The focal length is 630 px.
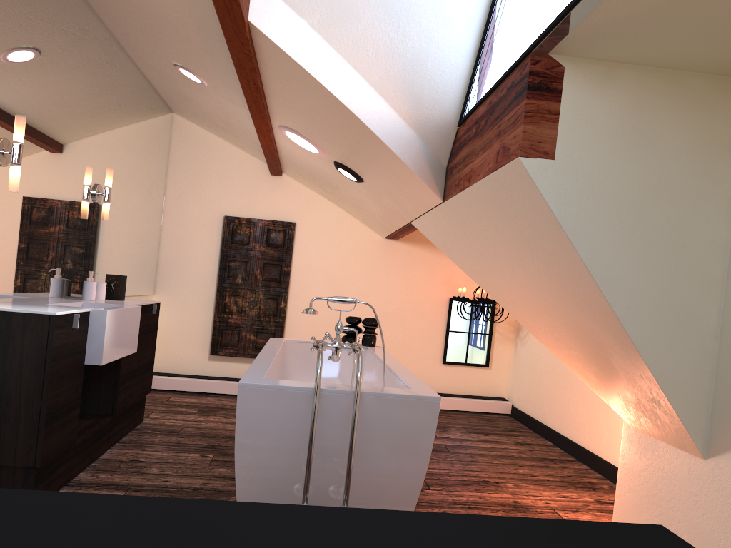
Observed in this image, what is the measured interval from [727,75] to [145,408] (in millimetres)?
4267

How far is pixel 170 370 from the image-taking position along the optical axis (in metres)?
5.80

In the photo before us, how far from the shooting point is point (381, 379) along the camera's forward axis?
11.8 ft

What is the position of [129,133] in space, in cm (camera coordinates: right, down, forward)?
(-169, -119, 454)

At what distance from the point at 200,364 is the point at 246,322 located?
0.58m

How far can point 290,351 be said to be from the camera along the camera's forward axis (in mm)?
4454

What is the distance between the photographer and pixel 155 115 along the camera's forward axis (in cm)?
517

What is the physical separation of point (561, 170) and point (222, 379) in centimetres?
422

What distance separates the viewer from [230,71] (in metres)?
3.42

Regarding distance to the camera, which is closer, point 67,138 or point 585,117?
point 585,117

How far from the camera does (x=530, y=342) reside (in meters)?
5.62

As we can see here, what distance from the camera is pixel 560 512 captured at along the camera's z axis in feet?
10.7

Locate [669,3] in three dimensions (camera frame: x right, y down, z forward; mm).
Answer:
(847, -826, 1765)

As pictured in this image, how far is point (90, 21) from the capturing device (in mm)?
3622

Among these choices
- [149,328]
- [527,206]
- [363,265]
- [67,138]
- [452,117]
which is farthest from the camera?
[363,265]

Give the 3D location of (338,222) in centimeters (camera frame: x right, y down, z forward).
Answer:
(-26, -71, 591)

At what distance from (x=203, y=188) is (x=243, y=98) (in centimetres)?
210

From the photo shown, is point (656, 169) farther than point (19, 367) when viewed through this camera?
No

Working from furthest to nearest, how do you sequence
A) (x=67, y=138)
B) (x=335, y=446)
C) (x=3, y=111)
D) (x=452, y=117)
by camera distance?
(x=67, y=138)
(x=452, y=117)
(x=3, y=111)
(x=335, y=446)

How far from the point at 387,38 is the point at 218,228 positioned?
11.0 ft

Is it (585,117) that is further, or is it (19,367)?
(19,367)

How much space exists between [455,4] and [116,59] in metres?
2.43

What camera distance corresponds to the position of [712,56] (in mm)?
2081
